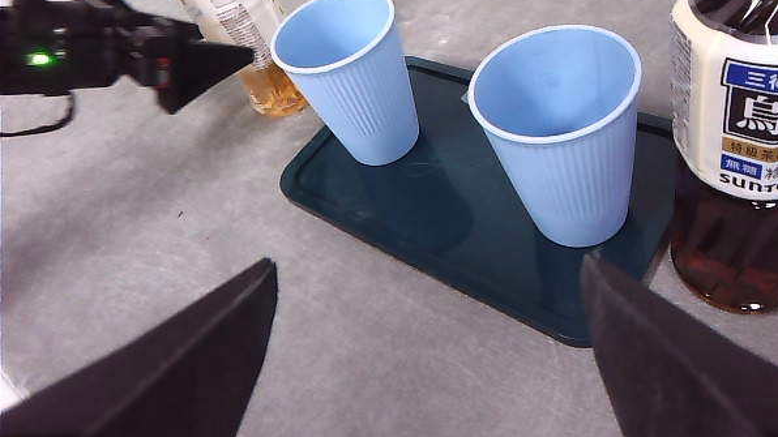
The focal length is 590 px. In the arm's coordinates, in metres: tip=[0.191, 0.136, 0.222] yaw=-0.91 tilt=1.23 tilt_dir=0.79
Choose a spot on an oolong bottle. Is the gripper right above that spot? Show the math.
Oolong bottle: at (757, 85)
Going straight down, the gripper lands: below the picture
Gap right in the picture ~ 0.095 m
Gap up in the picture ~ 0.078 m
Picture right, in the arm's axes = (cos(yaw), sin(yaw)) = (cos(-0.91), sin(-0.91)) = (0.614, -0.790)
Picture up, in the arm's axes = (-sin(yaw), cos(yaw)) = (0.790, 0.614)
Move = gap right * picture right + gap up * picture up = 0.095 * (0.614, -0.790) + 0.078 * (0.790, 0.614) = (0.120, -0.027) m
Target = tip + move = (0.191, 0.136) + (0.120, -0.027) = (0.311, 0.109) m
Distance to move = sqrt(0.120**2 + (-0.027)**2) = 0.123 m
Lined up (within 0.02 m)? 0.123 >= 0.02, so no
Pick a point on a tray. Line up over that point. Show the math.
Tray: at (431, 230)
Going straight down, the gripper lands: below the picture
Gap right in the picture ~ -0.057 m
Gap up in the picture ~ 0.160 m
Picture right, in the arm's axes = (cos(yaw), sin(yaw)) = (cos(-0.91), sin(-0.91)) = (0.614, -0.790)
Picture up, in the arm's axes = (-sin(yaw), cos(yaw)) = (0.790, 0.614)
Move = gap right * picture right + gap up * picture up = -0.057 * (0.614, -0.790) + 0.160 * (0.790, 0.614) = (0.091, 0.143) m
Target = tip + move = (0.191, 0.136) + (0.091, 0.143) = (0.282, 0.279) m
Distance to move = sqrt(0.091**2 + 0.143**2) = 0.169 m
Lined up to begin with (within 0.02 m)? 0.169 >= 0.02, so no
